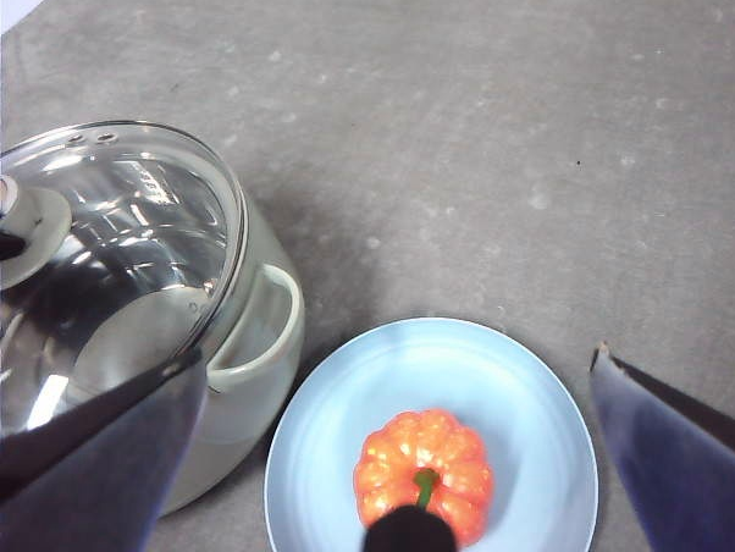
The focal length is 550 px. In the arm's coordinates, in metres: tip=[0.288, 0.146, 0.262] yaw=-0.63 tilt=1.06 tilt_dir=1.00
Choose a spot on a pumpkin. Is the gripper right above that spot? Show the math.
Pumpkin: pixel (423, 454)
Where the gripper would land: (427, 504)
Gap right in the picture ≈ -0.005 m
Gap up in the picture ≈ 0.044 m
Picture right, in the arm's axes = (cos(yaw), sin(yaw)) = (cos(-0.63), sin(-0.63)) = (0.808, -0.589)
Picture up, in the arm's axes = (-sin(yaw), cos(yaw)) = (0.589, 0.808)
Move = gap right × picture right + gap up × picture up = -0.005 × (0.808, -0.589) + 0.044 × (0.589, 0.808) = (0.022, 0.038) m
Target = tip + move = (0.288, 0.146) + (0.022, 0.038) = (0.310, 0.184) m
Length of the move = √(0.022² + 0.038²) = 0.044 m
Lined up (within 0.02 m)? 0.044 ≥ 0.02, so no
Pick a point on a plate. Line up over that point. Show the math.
Plate: pixel (525, 392)
Where the gripper would land: (427, 504)
Gap right in the picture ≈ 0.062 m
Gap up in the picture ≈ 0.098 m
Picture right, in the arm's axes = (cos(yaw), sin(yaw)) = (cos(-0.63), sin(-0.63)) = (0.808, -0.589)
Picture up, in the arm's axes = (-sin(yaw), cos(yaw)) = (0.589, 0.808)
Move = gap right × picture right + gap up × picture up = 0.062 × (0.808, -0.589) + 0.098 × (0.589, 0.808) = (0.108, 0.043) m
Target = tip + move = (0.288, 0.146) + (0.108, 0.043) = (0.396, 0.189) m
Length of the move = √(0.108² + 0.043²) = 0.116 m
Lined up before moving (within 0.02 m)? 0.116 ≥ 0.02, so no
